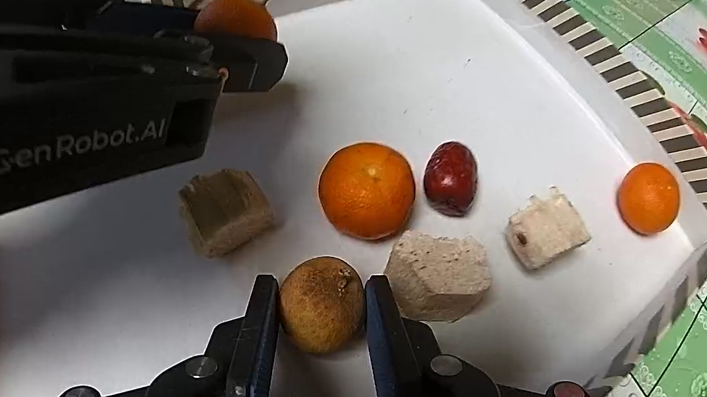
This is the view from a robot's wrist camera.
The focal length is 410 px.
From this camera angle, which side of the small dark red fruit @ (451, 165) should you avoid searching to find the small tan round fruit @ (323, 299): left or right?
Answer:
Right.
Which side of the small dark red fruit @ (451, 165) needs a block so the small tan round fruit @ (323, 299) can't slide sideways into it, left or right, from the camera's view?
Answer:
Left.
